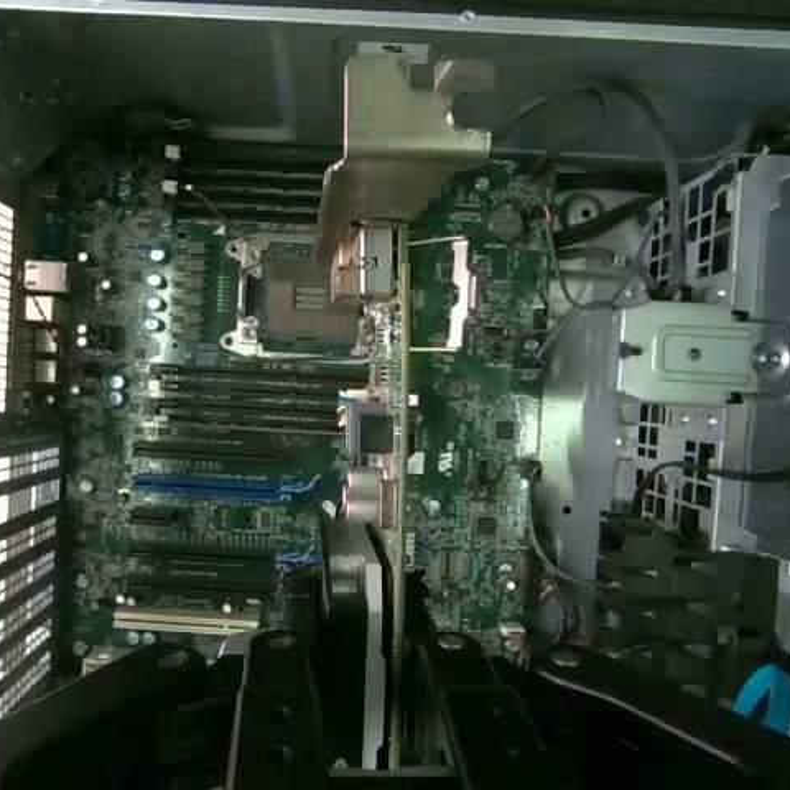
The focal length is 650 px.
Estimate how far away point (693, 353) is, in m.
0.311
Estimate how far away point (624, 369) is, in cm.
30.9
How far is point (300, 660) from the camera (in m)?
0.101
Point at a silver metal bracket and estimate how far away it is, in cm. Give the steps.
Position in the image: (687, 354)
Edge pixels: (706, 305), (706, 405)
Size in pixels = 405 - 305 = 100 px
Actual size ~ 4.8 cm
Distance from the camera = focal length * actual size / size in pixels = 650 * 4.8 / 100 = 31.2 cm
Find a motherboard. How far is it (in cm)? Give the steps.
Position in the image: (221, 369)
Edge pixels: (65, 399), (539, 404)
Size in pixels = sqrt((539 - 65)**2 + (404 - 399)**2) = 474 px
Actual size ~ 28.7 cm
Distance from the camera = focal length * actual size / size in pixels = 650 * 28.7 / 474 = 39.4 cm
